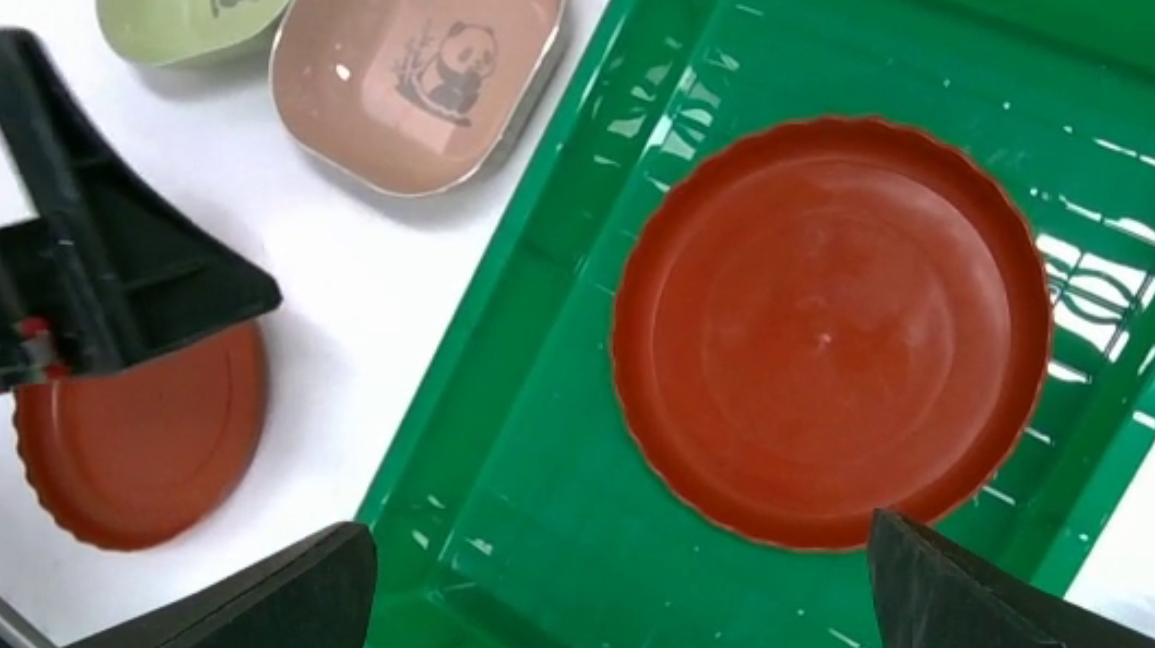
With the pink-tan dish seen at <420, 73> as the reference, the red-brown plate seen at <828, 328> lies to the right in the picture.
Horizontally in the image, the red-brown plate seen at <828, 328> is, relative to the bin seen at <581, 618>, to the right.
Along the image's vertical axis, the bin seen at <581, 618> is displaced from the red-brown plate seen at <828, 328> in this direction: down.
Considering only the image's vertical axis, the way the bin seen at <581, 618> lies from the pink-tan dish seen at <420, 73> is down.
